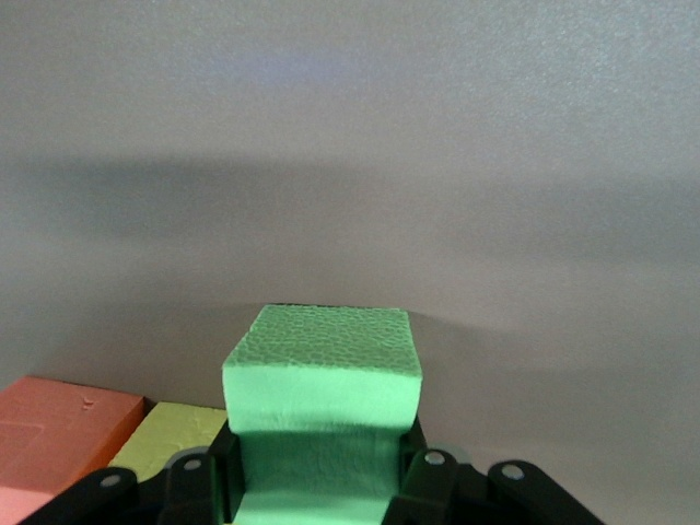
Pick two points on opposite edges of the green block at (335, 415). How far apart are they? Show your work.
Physical size ~ 5.5 cm
Edge pixels: (229, 415), (415, 415)
Size in pixels = 415 - 229 = 186 px
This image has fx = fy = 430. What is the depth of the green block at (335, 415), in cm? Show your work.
Depth = focal length * physical size / size in pixels = 430 * 5.5 / 186 = 12.7 cm
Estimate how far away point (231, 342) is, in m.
0.19
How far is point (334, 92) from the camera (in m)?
0.15
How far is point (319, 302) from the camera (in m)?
0.18
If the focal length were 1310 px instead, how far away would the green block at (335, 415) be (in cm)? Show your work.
Depth = focal length * physical size / size in pixels = 1310 * 5.5 / 186 = 38.7 cm
